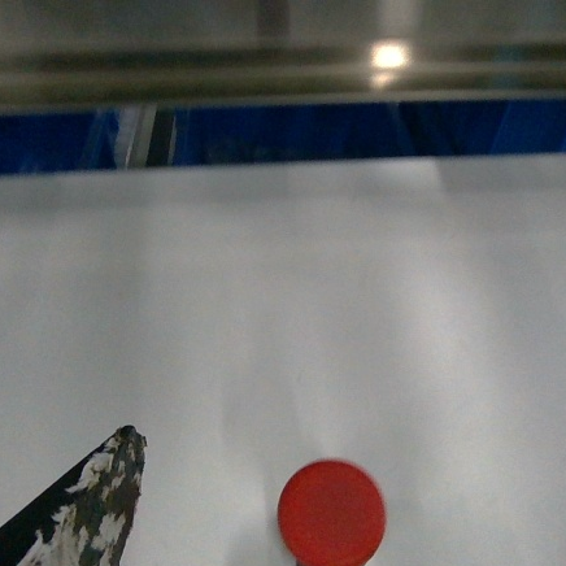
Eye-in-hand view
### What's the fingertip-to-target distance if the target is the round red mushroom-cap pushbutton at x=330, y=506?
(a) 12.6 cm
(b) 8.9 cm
(b) 8.9 cm

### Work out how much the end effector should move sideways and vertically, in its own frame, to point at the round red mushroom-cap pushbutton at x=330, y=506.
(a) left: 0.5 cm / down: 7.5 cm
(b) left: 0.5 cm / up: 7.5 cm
(a) left: 0.5 cm / down: 7.5 cm

